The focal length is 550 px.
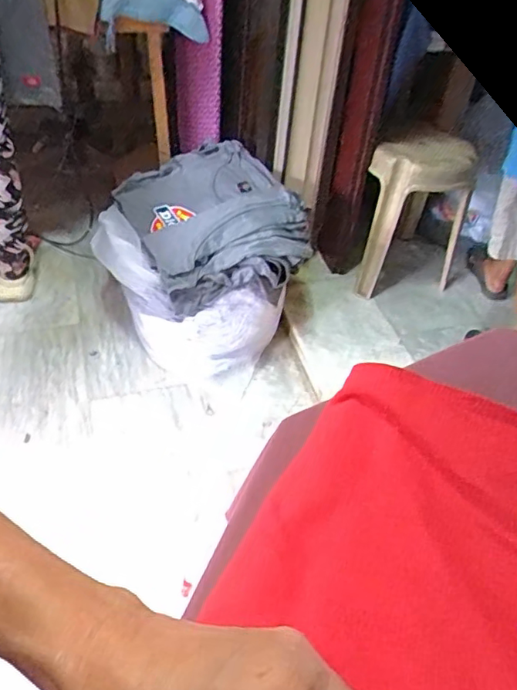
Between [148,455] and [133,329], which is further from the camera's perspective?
[133,329]

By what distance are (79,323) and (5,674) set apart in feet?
3.055

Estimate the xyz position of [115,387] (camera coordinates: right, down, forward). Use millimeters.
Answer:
(-385, 115, 1490)

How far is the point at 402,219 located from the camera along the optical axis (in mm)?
1823

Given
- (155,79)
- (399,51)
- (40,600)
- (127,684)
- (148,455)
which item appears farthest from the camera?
(399,51)

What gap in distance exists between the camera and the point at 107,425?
4.715 ft

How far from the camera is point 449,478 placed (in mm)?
325

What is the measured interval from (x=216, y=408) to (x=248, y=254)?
43.9cm

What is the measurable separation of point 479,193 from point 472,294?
350 millimetres

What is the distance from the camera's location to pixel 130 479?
4.478ft

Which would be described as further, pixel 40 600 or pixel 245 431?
pixel 245 431

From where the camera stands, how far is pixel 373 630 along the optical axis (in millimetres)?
283

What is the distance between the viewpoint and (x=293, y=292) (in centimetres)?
172.5

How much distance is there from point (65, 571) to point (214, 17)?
150.0cm

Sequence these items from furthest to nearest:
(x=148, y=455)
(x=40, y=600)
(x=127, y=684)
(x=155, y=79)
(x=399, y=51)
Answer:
(x=399, y=51)
(x=155, y=79)
(x=148, y=455)
(x=40, y=600)
(x=127, y=684)

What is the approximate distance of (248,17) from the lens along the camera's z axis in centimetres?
126.9

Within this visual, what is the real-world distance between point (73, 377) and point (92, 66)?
1506 millimetres

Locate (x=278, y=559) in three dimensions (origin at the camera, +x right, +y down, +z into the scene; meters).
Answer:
(0.011, 0.124, 0.319)

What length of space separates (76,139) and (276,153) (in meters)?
0.914

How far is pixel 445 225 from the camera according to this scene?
208.9 cm

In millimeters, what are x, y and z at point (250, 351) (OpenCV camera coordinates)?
(-23, 18, 1552)

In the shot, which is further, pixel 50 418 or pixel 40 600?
pixel 50 418

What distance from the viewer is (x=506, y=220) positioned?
4.610ft
